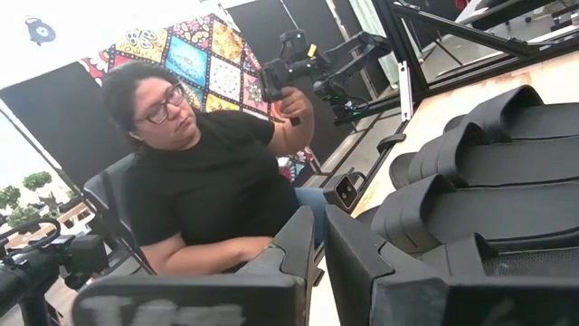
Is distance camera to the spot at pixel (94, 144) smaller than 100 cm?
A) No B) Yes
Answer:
A
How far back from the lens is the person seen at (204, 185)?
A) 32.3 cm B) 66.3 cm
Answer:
B
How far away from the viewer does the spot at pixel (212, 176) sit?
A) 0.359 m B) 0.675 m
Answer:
B
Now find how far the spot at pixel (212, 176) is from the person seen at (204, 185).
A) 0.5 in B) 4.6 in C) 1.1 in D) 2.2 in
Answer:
C
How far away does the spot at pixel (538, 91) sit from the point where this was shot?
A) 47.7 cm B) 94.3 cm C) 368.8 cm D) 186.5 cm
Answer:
A
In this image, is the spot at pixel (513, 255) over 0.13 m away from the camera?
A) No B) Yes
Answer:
B
